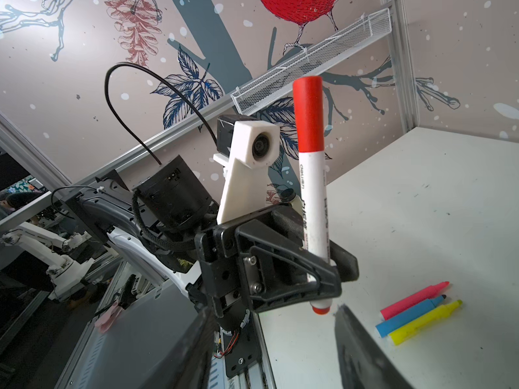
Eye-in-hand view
[request] Which side of the red cap at (307,85) is the blue marker at (428,304) not on, left or right?
[reply] left
[request] If the arm must approach the red cap at (307,85) from the side without crossing over the yellow marker at (402,334) in the image, should it come from the left or right?
[reply] left
[request] For an observer way out past the blue marker at (428,304) and the red cap at (307,85), facing the camera, which would be the background object, the blue marker at (428,304) or the red cap at (307,85)?
[reply] the red cap
[request] If a banner gradually covered the image from the bottom up, which of the yellow marker at (402,334) or the red cap at (307,85) would be hidden first?
[reply] the yellow marker
[request] Towing the yellow marker at (402,334) and the red cap at (307,85) away from the lens together, is the red cap at (307,85) the trailing one?
[reply] yes
[request] Facing the lens head-on, would the yellow marker at (402,334) be off to your right or left?
[reply] left
